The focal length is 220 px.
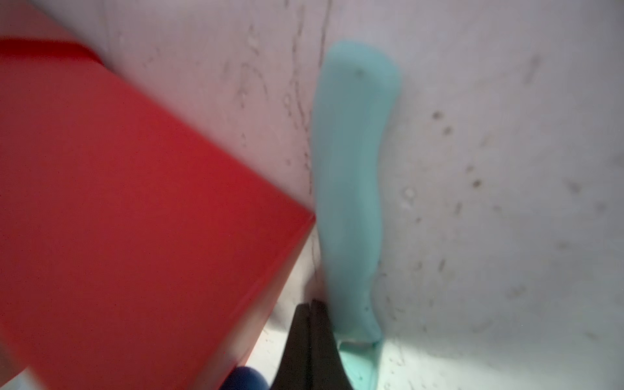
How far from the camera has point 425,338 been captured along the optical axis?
73 mm

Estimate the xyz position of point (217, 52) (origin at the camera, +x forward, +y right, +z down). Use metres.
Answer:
(0.070, -0.029, -0.041)

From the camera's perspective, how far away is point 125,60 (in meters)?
0.095

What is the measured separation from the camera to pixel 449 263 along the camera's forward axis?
5.9cm

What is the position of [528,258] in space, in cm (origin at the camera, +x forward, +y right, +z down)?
(4.9, 5.0, 1.4)

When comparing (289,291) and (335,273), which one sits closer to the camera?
(335,273)

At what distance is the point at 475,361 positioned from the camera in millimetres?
66

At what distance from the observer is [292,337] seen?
0.241 ft

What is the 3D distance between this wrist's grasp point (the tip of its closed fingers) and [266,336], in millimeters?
55

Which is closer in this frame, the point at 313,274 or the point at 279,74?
the point at 279,74

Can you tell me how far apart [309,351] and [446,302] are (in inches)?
1.72

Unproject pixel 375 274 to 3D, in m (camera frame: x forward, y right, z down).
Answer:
(0.073, 0.022, 0.026)

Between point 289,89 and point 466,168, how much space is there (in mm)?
48

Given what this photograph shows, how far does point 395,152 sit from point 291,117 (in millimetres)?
31

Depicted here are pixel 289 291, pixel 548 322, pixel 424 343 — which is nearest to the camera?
pixel 548 322

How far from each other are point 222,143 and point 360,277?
68 millimetres

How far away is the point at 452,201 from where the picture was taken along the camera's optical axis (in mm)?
53

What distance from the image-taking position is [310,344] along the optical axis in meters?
0.071

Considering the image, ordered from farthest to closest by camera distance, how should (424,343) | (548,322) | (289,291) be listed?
(289,291) → (424,343) → (548,322)

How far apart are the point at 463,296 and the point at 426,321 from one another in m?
0.016

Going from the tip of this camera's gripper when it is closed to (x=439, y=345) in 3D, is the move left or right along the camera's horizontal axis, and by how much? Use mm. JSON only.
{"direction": "right", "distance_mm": 42}

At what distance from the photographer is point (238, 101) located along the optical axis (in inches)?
2.89

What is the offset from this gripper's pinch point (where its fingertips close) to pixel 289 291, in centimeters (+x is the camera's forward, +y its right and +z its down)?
(0.7, -0.9, -0.7)

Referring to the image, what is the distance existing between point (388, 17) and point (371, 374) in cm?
11.2

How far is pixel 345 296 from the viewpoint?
0.258 ft

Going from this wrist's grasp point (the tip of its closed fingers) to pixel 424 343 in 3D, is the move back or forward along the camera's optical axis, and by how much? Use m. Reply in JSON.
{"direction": "back", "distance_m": 0.021}
